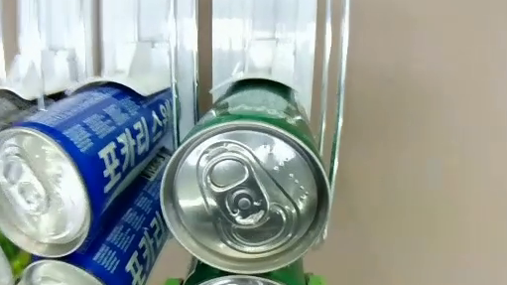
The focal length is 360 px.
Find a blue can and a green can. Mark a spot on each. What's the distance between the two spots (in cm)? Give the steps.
Blue can: at (52, 171), depth ≈ 11.0 cm
Green can: at (246, 184), depth ≈ 10.6 cm
Offset across the image ≈ 6.7 cm
Depth offset = 11.0 − 10.6 = 0.4 cm
Distance = √(offset across the image² + depth offset²) = √(6.7² + 0.4²) = 6.7 cm
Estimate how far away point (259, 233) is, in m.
0.11
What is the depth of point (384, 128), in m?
0.24
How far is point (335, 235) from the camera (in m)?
0.28
